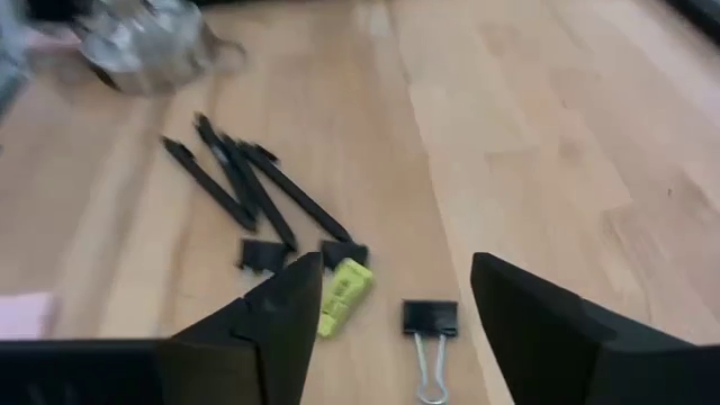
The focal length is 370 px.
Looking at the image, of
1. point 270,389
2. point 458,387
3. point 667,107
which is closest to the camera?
point 270,389

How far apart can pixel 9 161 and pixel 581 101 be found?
1.689 feet

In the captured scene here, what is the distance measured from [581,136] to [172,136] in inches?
13.86

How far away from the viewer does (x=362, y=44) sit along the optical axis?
39.0 cm

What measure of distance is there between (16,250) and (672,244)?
46.2 cm

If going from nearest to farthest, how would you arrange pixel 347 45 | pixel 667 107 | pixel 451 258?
1. pixel 451 258
2. pixel 667 107
3. pixel 347 45

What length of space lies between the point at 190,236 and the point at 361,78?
0.213 metres

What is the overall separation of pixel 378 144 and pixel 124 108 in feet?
0.862

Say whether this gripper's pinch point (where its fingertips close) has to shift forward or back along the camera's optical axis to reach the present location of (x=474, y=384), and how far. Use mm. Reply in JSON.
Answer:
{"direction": "forward", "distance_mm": 87}

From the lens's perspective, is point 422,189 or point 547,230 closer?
point 547,230

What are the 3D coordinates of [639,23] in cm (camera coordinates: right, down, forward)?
(28.4, -18.5, 37.0)

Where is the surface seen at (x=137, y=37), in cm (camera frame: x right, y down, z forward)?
(-22.3, -16.5, 35.9)

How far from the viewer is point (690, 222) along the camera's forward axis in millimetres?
239

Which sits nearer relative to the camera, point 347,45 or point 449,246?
point 449,246

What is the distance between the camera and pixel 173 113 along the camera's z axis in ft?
1.152

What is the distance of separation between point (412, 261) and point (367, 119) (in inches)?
5.58

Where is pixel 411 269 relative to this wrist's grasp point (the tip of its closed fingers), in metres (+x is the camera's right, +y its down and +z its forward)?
(0.021, 0.024, 0.129)

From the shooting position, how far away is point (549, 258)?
23.4cm

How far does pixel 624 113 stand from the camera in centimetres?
30.1

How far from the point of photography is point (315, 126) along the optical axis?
12.73 inches

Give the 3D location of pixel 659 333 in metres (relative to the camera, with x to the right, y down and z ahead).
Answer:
(0.050, 0.022, 0.060)

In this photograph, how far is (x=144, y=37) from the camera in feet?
1.178

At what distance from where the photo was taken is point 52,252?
0.884ft

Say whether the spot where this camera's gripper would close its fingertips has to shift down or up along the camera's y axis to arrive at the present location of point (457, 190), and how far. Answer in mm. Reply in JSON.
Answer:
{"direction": "up", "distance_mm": 28}

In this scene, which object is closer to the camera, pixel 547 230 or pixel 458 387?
pixel 458 387

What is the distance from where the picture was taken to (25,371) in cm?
3.5

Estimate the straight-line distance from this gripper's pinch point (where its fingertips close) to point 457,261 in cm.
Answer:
14.0
